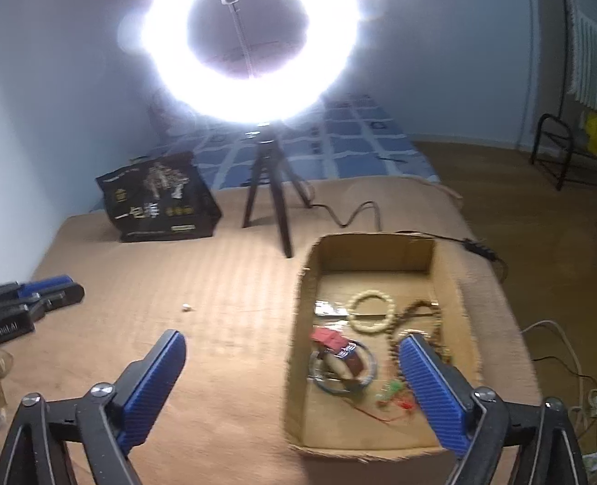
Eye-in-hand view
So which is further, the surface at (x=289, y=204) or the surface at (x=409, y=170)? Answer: surface at (x=409, y=170)
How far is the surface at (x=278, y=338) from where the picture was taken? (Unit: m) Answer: 0.32
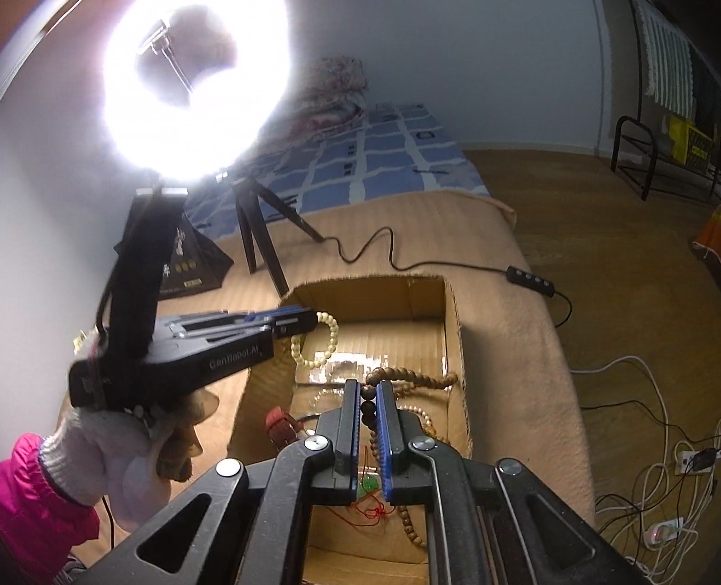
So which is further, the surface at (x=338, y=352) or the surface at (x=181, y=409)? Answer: surface at (x=338, y=352)
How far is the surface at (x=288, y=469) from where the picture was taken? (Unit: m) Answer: 0.06
